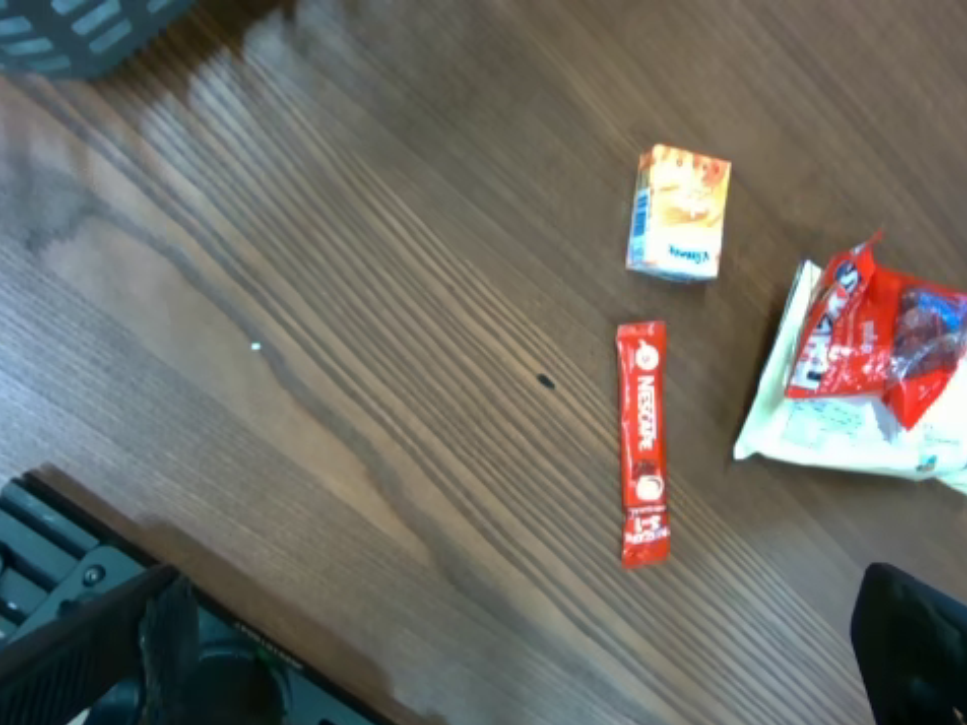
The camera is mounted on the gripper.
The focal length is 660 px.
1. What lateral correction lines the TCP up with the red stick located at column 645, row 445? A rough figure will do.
Estimate: 3 in right.
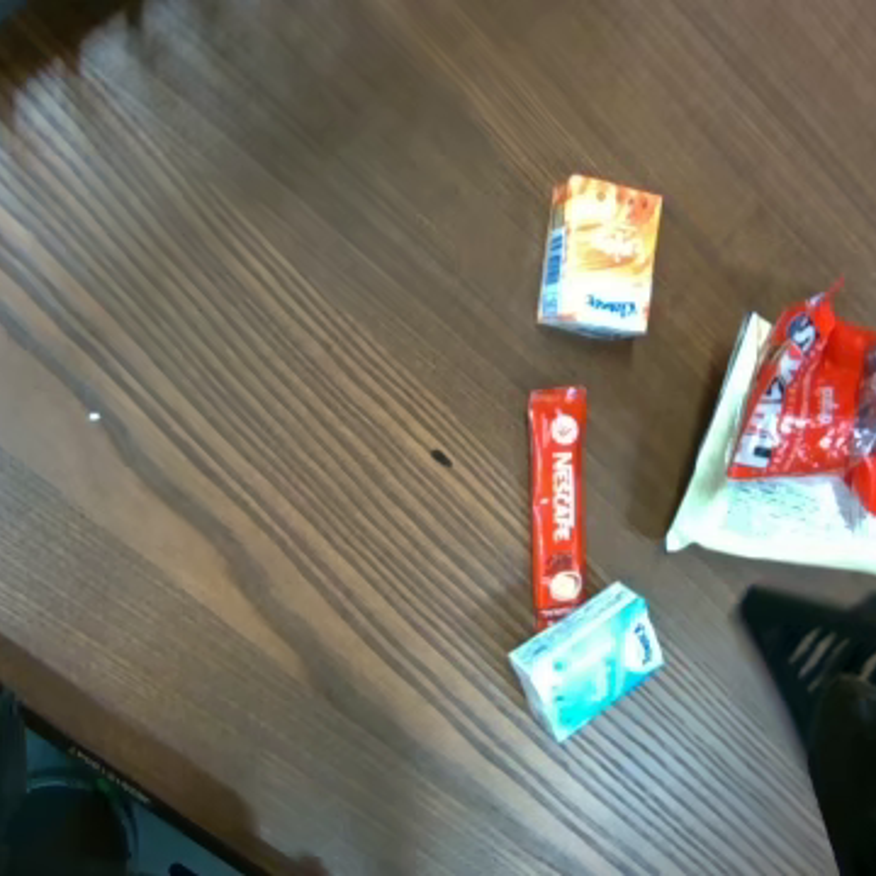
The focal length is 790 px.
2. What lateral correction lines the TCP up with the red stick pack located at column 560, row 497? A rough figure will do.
Estimate: 3 in right.
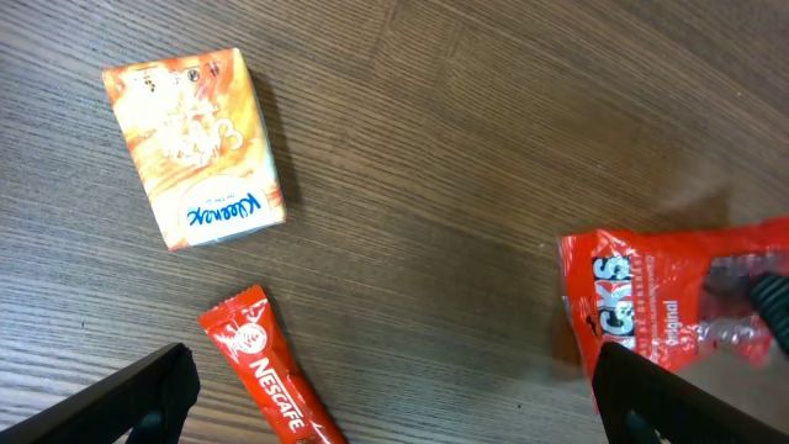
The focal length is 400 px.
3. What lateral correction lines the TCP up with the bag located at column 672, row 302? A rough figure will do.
Estimate: 6 in right.
